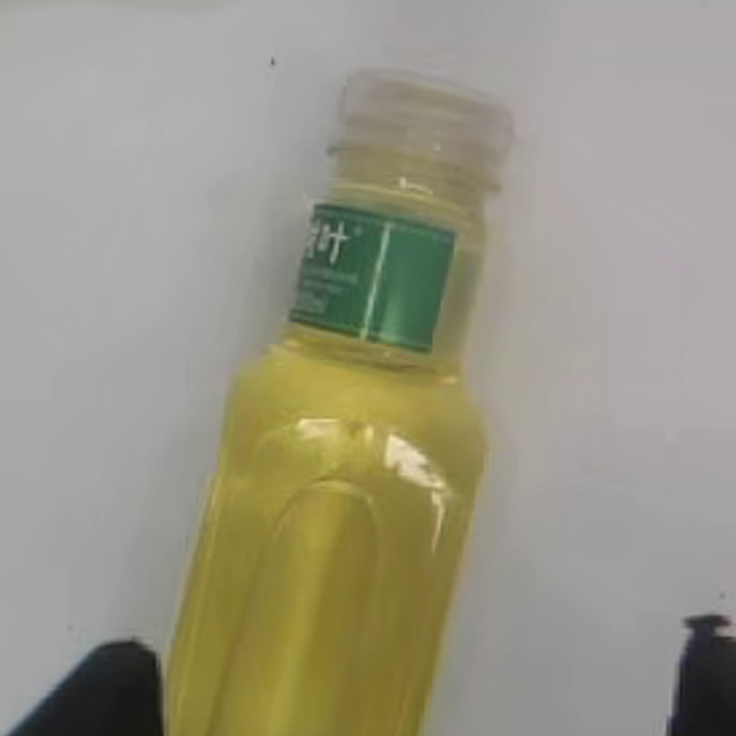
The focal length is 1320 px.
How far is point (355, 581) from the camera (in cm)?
28.2
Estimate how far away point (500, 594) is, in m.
0.336
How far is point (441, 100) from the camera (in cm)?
28.6
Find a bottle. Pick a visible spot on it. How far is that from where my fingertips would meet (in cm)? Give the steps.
Where the fingertips would meet: at (414, 735), depth ≈ 12.0 cm
Bottle: at (350, 468), depth ≈ 27.8 cm
Forward = object depth − fingertip depth = 27.8 − 12.0 = 15.8 cm
Right of the fingertips ≈ -1.1 cm
Down from the fingertips ≈ -1.4 cm
Distance = √(forward² + right² + down²) = √(15.8² + (-1.1)² + (-1.4)²) = 15.9 cm
